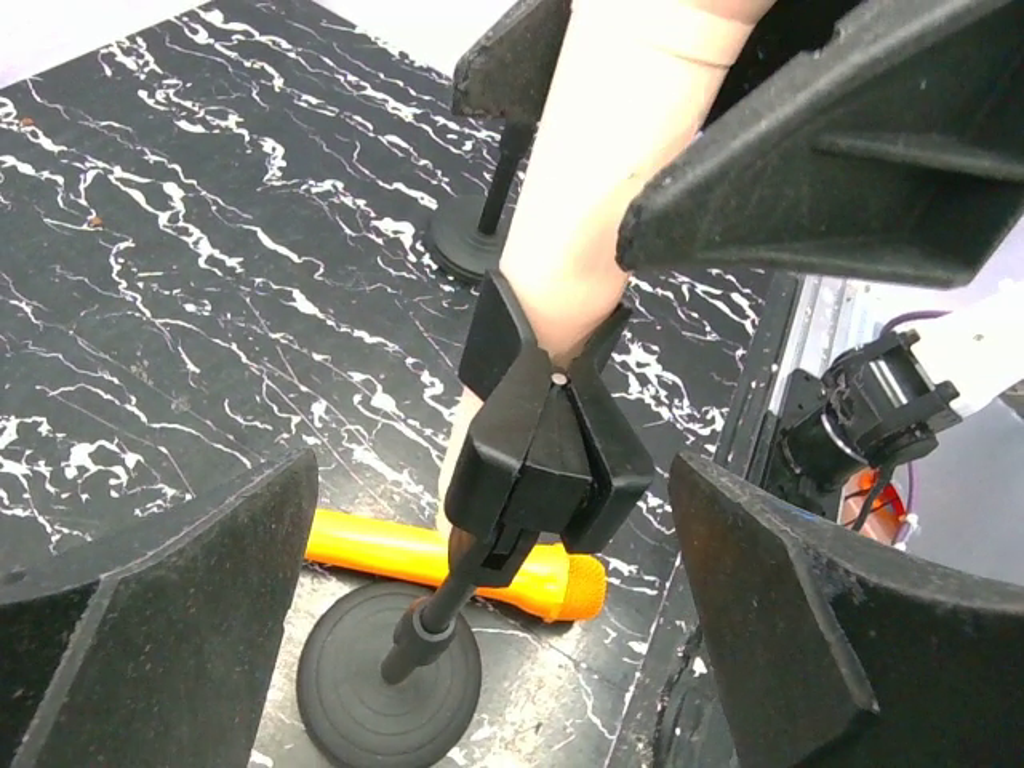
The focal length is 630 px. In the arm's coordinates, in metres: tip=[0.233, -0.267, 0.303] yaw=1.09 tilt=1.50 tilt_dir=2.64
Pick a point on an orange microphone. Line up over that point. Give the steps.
Orange microphone: pixel (560, 584)
Going straight down, the gripper lands at: (492, 465)
Gap right in the picture ≈ 0.105 m
Gap up in the picture ≈ 0.057 m, ignoring height (the point only appears below the landing spot because of the viewpoint)
Picture right, in the arm's axes = (cos(yaw), sin(yaw)) = (cos(1.09), sin(1.09)) = (0.462, 0.887)
Picture up, in the arm's axes = (-sin(yaw), cos(yaw)) = (-0.887, 0.462)
Move = gap right × picture right + gap up × picture up = 0.105 × (0.462, 0.887) + 0.057 × (-0.887, 0.462) = (-0.002, 0.119) m
Goal = tip + move = (0.233, -0.267) + (-0.002, 0.119) = (0.231, -0.148) m
Length of the move = √((-0.002)² + 0.119²) = 0.119 m
Already lined up (within 0.02 m)? 0.119 ≥ 0.02, so no
